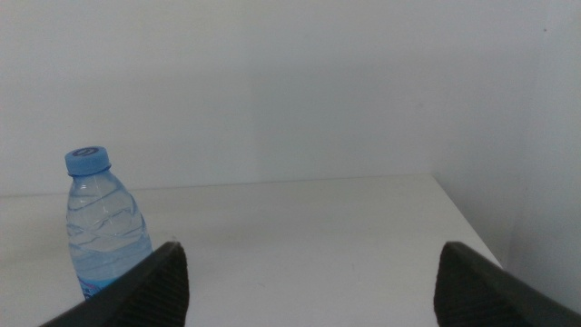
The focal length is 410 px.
What distance separates point (242, 102) from the camera?
=> 60.7cm.
Camera-wise, point (158, 134) or point (398, 273), which is closer?
=> Point (398, 273).
Depth-wise, which is further back, point (359, 263) or point (320, 16)?
=> Point (320, 16).
What depth would a depth sensor at the camera report for point (322, 238)?
=> 49.4cm.
Let me know the depth of point (332, 312).
=> 37.5cm.
Judging from the image, how far is point (322, 238) from point (332, 312)?
=> 12.8cm.
